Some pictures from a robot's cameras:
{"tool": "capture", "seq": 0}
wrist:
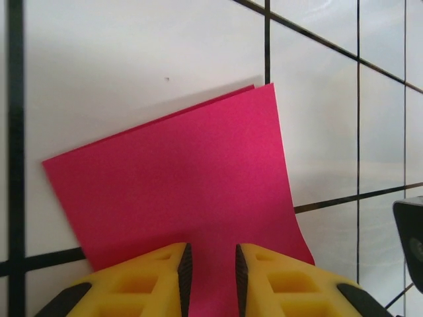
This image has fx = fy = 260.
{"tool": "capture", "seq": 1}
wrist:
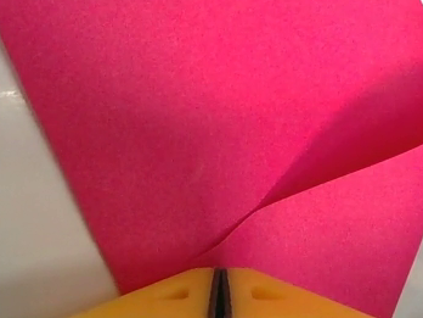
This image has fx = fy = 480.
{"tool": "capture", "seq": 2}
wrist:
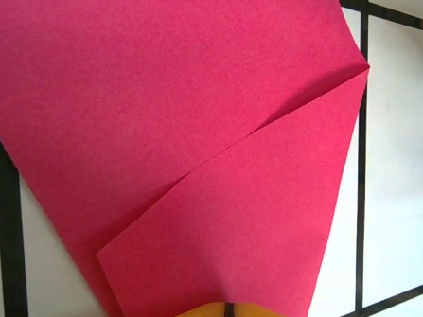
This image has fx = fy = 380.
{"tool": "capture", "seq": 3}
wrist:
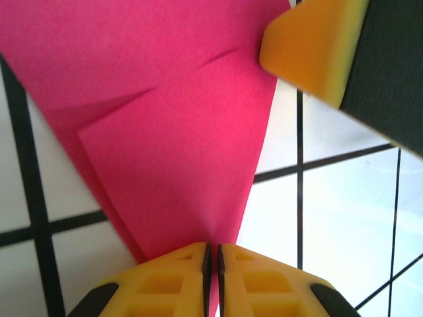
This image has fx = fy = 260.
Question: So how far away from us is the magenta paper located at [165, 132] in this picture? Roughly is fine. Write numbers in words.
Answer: Eighty-two millimetres

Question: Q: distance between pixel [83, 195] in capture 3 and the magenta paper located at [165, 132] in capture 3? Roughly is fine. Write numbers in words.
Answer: Thirty millimetres

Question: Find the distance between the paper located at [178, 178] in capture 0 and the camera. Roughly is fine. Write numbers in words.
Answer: Ninety-eight millimetres

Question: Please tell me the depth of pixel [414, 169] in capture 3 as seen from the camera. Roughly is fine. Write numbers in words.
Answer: One hundred eighty-seven millimetres

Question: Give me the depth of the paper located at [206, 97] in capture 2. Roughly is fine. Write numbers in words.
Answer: Eighty-eight millimetres

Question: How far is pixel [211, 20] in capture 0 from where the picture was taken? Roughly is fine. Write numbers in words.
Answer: One hundred seven millimetres

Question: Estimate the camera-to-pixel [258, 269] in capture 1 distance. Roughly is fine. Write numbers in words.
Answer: One hundred millimetres

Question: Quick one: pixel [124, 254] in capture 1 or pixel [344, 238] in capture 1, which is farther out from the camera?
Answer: Pixel [344, 238] in capture 1

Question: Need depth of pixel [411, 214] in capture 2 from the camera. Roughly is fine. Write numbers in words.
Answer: One hundred thirty-five millimetres

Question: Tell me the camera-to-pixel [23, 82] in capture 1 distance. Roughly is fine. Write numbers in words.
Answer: Seventy-two millimetres

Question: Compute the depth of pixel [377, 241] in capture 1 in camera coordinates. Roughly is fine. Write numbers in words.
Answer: One hundred seventeen millimetres

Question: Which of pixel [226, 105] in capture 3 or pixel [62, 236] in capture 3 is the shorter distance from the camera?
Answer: Pixel [62, 236] in capture 3

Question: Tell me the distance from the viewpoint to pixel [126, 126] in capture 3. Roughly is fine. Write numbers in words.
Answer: Seventy-five millimetres

